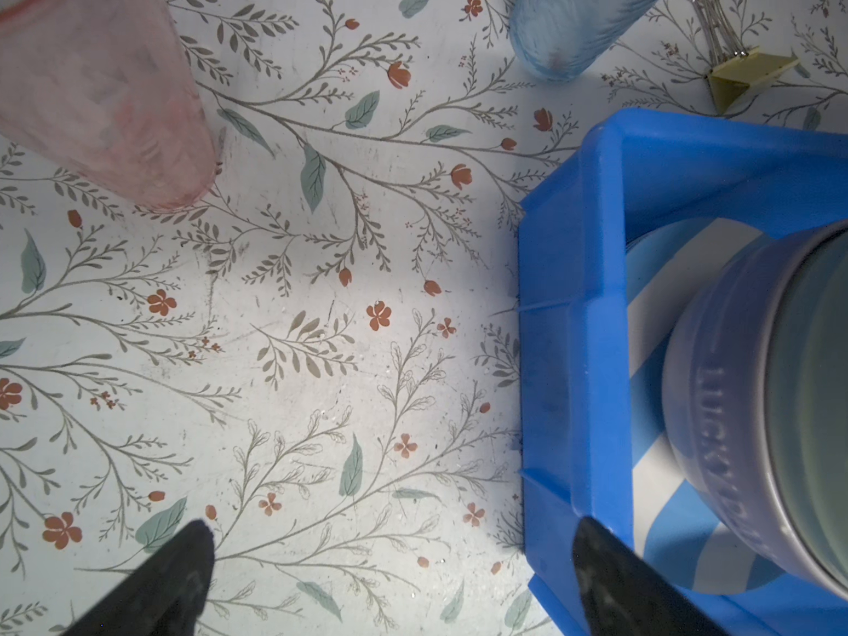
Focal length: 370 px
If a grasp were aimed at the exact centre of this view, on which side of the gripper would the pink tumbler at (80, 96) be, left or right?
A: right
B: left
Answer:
B
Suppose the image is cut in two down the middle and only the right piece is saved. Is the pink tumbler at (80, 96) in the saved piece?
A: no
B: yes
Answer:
A
